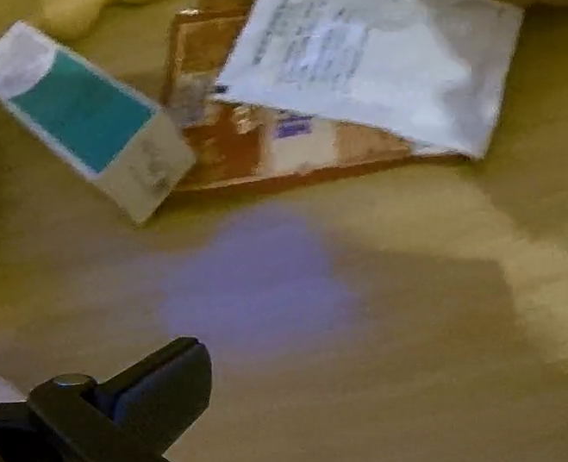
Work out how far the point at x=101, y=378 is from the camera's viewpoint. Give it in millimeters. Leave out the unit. 232
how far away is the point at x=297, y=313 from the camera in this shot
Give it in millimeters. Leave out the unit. 223
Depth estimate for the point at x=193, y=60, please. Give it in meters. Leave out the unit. 0.287
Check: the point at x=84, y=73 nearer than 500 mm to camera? Yes.
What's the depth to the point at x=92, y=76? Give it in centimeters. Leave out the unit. 25.1
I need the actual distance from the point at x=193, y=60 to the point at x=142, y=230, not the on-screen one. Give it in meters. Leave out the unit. 0.084
